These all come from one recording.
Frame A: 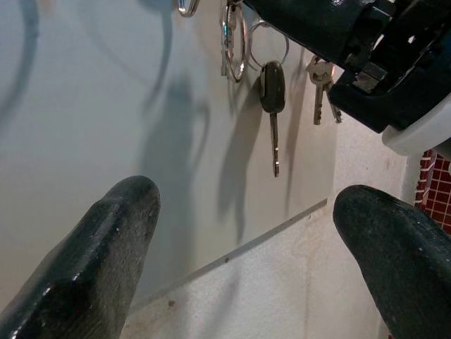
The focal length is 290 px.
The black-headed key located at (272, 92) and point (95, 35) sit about 11.4 centimetres from each other.
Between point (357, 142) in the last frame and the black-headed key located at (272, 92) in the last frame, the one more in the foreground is the black-headed key located at (272, 92) in the last frame.
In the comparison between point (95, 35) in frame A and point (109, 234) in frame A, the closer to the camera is point (109, 234) in frame A.
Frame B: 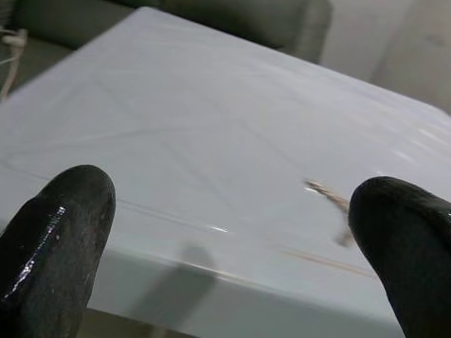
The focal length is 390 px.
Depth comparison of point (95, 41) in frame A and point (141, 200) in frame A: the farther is point (95, 41) in frame A.
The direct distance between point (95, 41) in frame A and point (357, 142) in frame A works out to 31.8 centimetres.
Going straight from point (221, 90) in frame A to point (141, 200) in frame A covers 12.5 centimetres.
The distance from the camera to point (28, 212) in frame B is 7.2 centimetres.
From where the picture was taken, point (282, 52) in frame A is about 22.3 centimetres away.
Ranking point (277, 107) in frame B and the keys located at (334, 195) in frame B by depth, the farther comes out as point (277, 107) in frame B.
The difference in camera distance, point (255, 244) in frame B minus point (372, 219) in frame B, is 11.7 centimetres.
